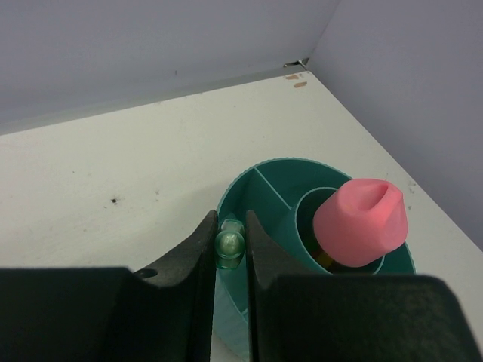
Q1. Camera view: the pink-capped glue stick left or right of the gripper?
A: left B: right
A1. B

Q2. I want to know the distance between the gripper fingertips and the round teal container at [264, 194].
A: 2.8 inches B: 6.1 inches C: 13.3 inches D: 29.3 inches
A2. A

